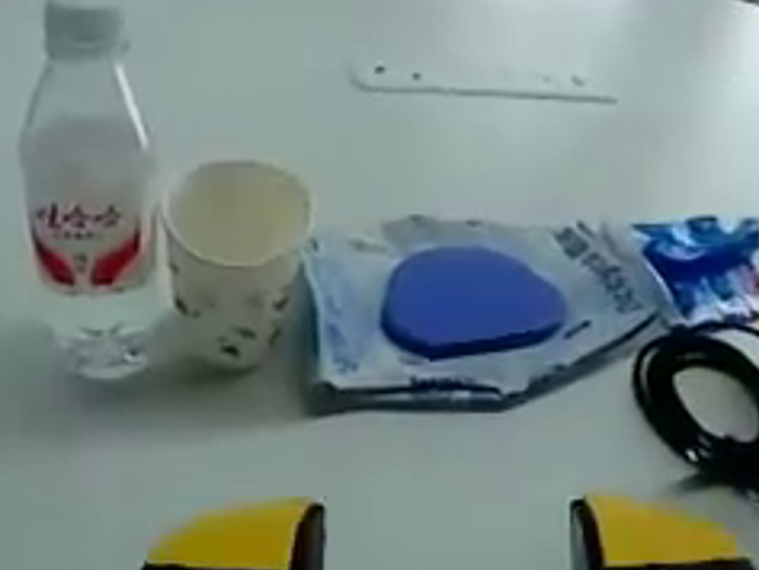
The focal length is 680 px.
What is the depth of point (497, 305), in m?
0.376
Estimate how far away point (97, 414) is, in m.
0.262
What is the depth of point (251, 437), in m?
0.279
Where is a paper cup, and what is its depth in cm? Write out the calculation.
Position in the image: (241, 216)
Edge pixels: (236, 161), (236, 369)
Apparent span = 369 - 161 = 208 px
Real span ≈ 9.6 cm
Distance from the camera = focal length · real span / apparent span = 680 · 9.6 / 208 = 31.4 cm
